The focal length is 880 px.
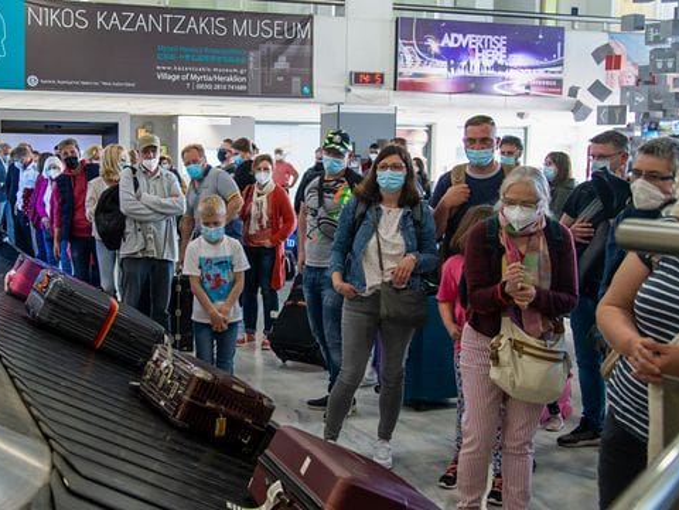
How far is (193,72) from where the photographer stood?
550 inches

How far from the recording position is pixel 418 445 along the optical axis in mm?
4783

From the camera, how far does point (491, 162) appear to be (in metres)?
4.53

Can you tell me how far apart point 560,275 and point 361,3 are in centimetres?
1237

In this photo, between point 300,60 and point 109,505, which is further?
point 300,60

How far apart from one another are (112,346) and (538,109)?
1306 cm

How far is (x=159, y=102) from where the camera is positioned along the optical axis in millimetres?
15359

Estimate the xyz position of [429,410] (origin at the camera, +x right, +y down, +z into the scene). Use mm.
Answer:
(561, 969, 5525)

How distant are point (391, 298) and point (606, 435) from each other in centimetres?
179

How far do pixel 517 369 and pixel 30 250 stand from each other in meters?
10.9

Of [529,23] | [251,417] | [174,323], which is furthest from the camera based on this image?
[529,23]

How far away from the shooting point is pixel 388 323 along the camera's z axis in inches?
166

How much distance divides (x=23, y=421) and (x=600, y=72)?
15827 millimetres

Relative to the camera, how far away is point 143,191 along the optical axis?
20.5ft

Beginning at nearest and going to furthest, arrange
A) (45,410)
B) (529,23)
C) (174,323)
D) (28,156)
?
(45,410), (174,323), (28,156), (529,23)

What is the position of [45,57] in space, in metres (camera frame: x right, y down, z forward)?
(-4.42, -2.97, 13.18)

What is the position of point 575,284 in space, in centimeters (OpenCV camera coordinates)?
(90, 11, 339)

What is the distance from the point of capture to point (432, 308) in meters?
5.44

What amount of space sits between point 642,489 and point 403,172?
343 centimetres

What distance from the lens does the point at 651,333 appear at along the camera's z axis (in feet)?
7.48

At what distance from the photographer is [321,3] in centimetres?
1508

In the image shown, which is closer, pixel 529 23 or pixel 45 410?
pixel 45 410

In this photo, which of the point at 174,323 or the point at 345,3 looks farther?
the point at 345,3
